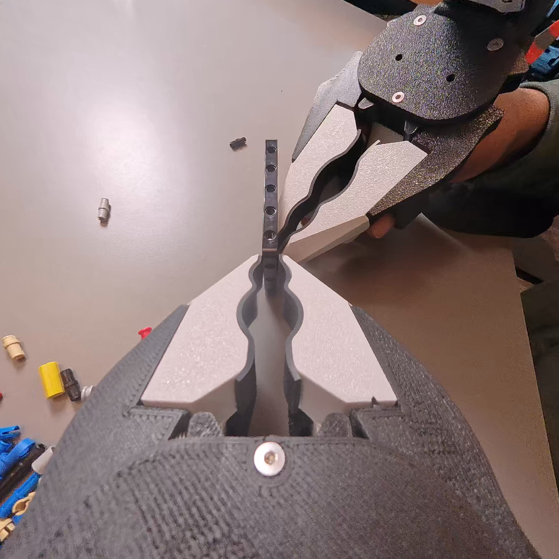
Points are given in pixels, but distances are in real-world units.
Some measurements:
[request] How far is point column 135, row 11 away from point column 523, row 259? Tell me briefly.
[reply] Looks like 58.6 cm.
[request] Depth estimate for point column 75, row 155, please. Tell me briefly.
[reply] Roughly 18.5 cm from the viewpoint.
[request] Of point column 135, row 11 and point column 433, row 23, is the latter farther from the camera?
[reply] No.
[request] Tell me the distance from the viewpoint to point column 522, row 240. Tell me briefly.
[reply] 40.1 cm.
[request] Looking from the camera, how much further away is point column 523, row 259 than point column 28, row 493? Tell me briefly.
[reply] Around 28.3 cm, I think.
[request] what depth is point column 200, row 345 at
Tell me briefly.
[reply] Somewhere near 7.9 cm.
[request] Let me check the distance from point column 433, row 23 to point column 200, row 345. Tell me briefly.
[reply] Somewhere around 19.1 cm.
